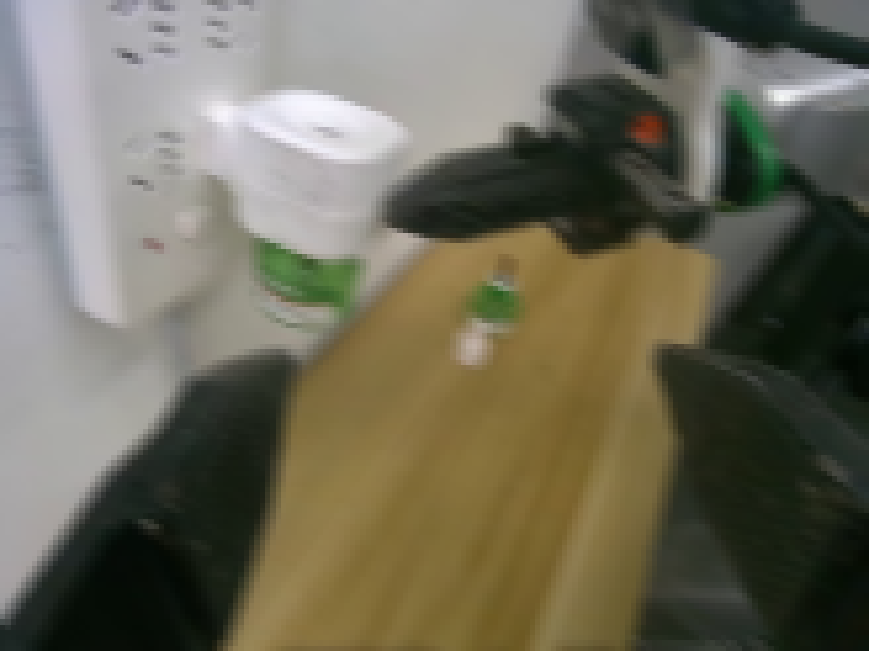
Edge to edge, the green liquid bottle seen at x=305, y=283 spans 4 cm.
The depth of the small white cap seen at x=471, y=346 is 46 cm.
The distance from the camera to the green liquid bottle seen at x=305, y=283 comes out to 21 cm.
